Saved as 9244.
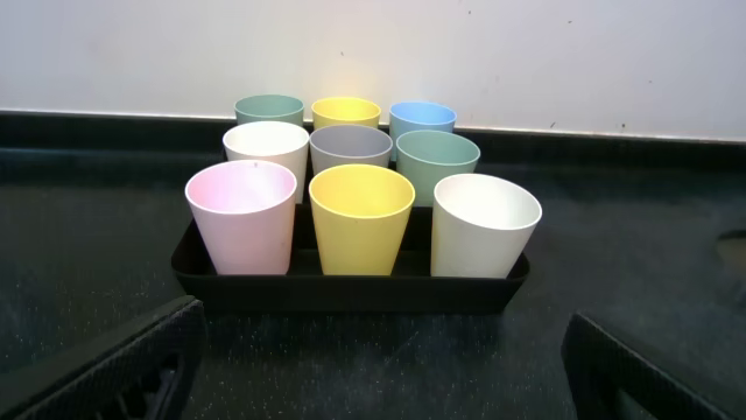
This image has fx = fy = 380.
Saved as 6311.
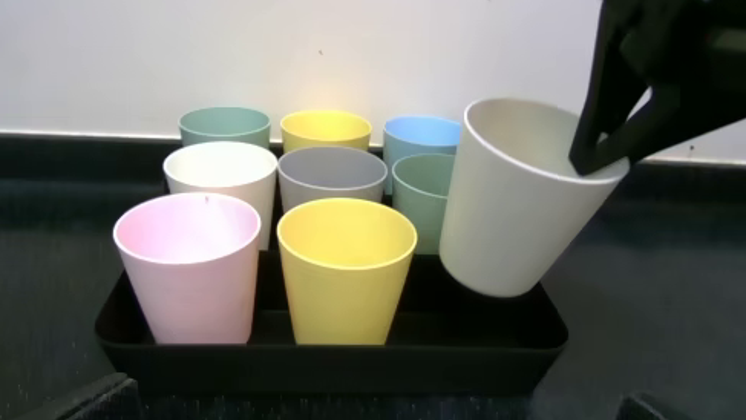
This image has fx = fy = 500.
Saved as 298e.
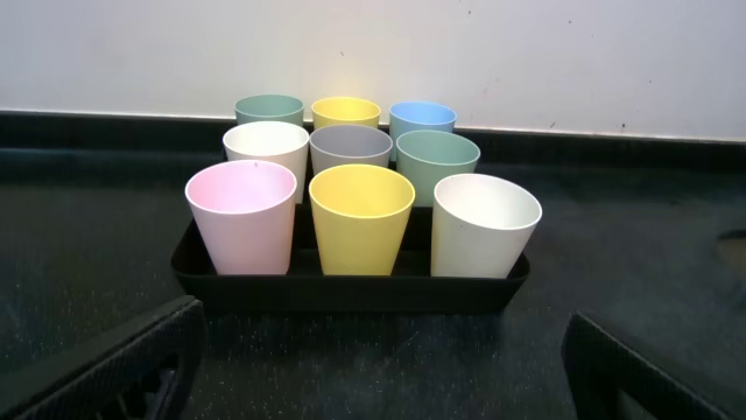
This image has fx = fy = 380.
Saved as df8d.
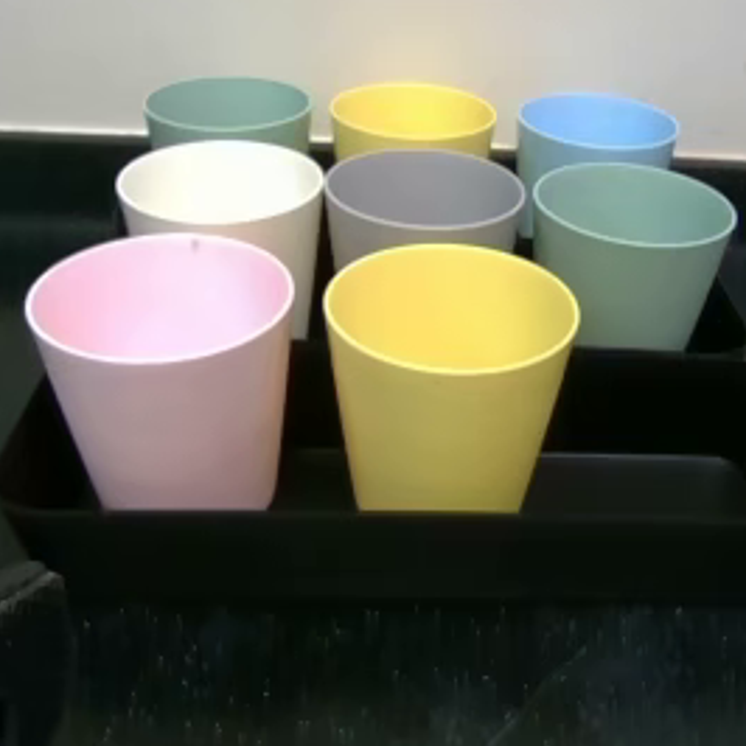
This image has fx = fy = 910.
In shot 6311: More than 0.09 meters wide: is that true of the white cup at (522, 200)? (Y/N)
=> N
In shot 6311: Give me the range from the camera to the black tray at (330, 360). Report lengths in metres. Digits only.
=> 0.267
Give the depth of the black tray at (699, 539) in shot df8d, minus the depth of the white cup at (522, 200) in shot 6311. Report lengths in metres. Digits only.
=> 0.059
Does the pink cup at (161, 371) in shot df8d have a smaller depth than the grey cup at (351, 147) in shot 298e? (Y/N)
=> Y
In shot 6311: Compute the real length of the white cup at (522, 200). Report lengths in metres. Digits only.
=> 0.099
